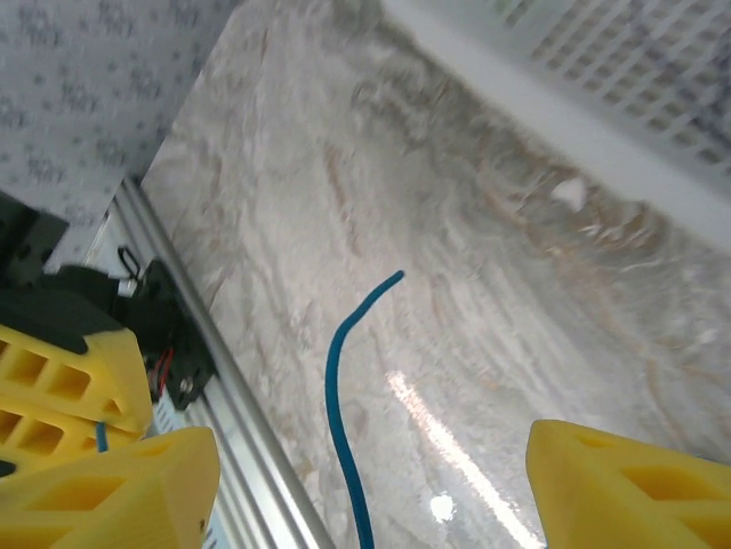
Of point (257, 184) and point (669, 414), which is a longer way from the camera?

point (257, 184)

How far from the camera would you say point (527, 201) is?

about 0.284 metres

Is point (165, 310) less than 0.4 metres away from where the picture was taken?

no

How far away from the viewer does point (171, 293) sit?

about 0.511 metres

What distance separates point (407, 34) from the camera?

about 0.378 metres

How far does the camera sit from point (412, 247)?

about 0.332 metres

